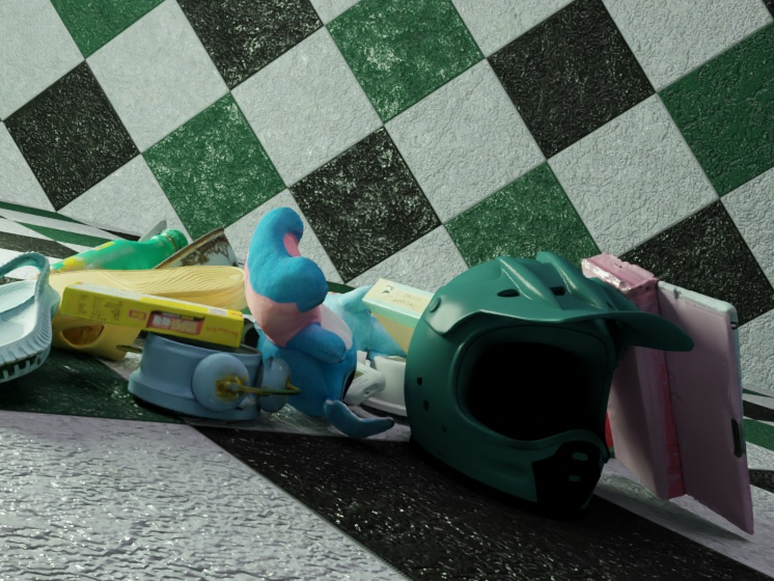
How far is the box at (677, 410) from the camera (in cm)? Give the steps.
Edge pixels: (583, 260), (753, 533)
Actual span across the line of sight ≈ 28.5 cm
Apparent span = √((753 - 583)² + (533 - 260)²) = 322 px
Focal length ≈ 950 px
Distance from the camera = focal length · actual span / apparent span = 950 · 28.5 / 322 = 84.1 cm
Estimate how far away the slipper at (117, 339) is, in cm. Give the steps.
Edge pixels: (54, 317), (243, 310)
Actual span across the line of sight ≈ 18.9 cm
Apparent span = √((243 - 54)² + (317 - 310)²) = 189 px
Distance from the camera = focal length · actual span / apparent span = 950 · 18.9 / 189 = 95.0 cm
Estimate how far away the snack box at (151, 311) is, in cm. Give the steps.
Edge pixels: (62, 297), (244, 331)
Actual span across the line of sight ≈ 16.0 cm
Apparent span = √((244 - 62)² + (331 - 297)²) = 185 px
Distance from the camera = focal length · actual span / apparent span = 950 · 16.0 / 185 = 82.2 cm
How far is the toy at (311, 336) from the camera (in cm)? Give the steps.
Edge pixels: (264, 214), (366, 438)
Actual span across the line of sight ≈ 22.3 cm
Apparent span = √((366 - 264)² + (438 - 214)²) = 246 px
Distance from the camera = focal length · actual span / apparent span = 950 · 22.3 / 246 = 86.1 cm
